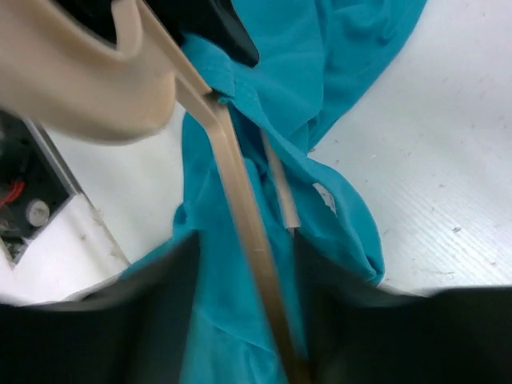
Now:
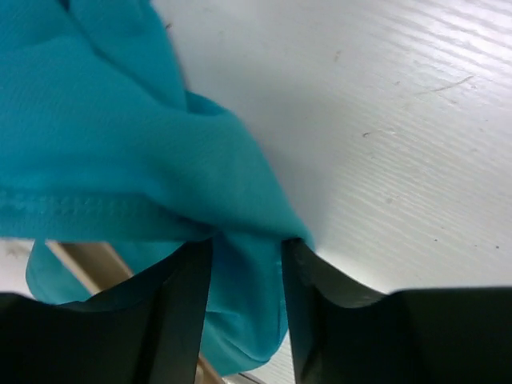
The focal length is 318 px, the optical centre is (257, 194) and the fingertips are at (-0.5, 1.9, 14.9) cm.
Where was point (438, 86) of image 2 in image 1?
[434, 270]
